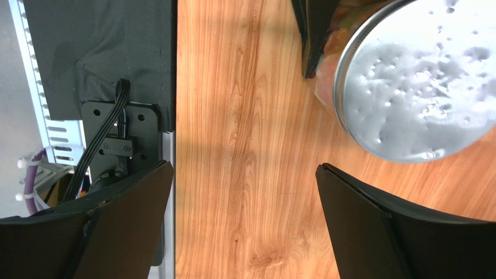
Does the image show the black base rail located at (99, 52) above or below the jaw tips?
above

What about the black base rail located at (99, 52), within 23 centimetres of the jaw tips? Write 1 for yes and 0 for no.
1

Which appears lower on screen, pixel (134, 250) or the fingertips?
pixel (134, 250)

